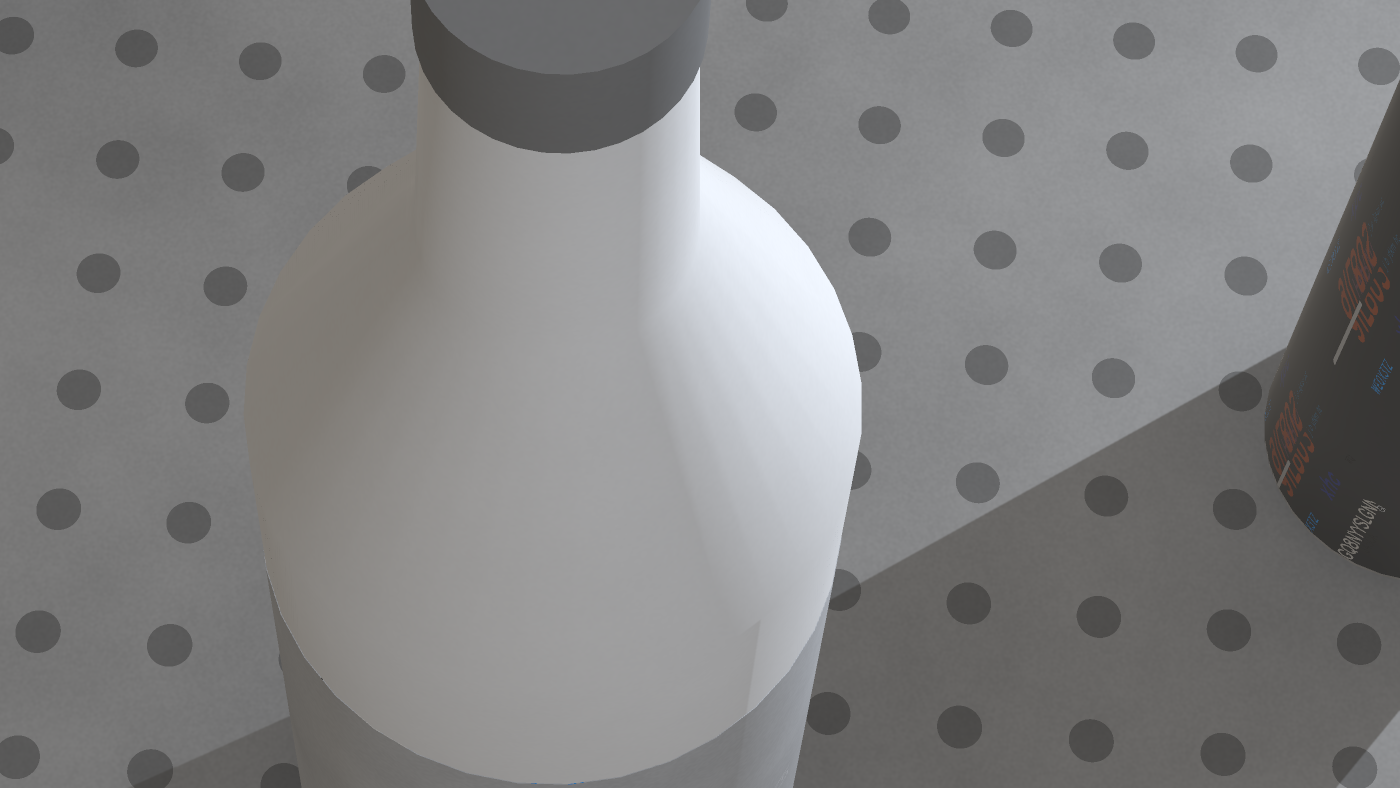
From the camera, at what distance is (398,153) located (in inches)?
28.64

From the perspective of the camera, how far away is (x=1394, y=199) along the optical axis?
60.6cm

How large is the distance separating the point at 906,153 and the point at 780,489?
0.817 ft

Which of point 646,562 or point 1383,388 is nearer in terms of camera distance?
point 646,562

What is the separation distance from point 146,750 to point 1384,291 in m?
0.216

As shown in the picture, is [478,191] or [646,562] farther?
[646,562]

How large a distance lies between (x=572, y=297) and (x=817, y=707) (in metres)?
0.257

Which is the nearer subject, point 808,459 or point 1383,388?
point 808,459

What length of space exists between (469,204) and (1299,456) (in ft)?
0.941

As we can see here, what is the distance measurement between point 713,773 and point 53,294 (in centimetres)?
21.5

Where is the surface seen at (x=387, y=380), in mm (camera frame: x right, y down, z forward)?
(-36, -2, 470)

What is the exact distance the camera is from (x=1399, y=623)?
700mm

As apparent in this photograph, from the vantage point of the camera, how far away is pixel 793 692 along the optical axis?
54.9cm

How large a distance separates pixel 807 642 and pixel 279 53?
0.236 metres

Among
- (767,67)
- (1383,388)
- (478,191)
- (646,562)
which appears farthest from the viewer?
(767,67)

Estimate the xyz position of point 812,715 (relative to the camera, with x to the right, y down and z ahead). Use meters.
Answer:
(0.019, 0.054, 0.690)

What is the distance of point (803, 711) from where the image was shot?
22.66 inches

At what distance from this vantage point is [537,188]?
421 millimetres

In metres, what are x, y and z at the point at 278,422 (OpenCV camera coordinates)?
(-0.050, 0.003, 0.495)

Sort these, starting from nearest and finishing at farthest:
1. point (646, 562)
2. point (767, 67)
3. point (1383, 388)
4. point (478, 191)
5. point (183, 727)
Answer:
point (478, 191) → point (646, 562) → point (1383, 388) → point (183, 727) → point (767, 67)

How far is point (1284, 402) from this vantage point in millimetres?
689

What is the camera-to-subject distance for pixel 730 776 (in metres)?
0.552

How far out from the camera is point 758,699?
1.739ft
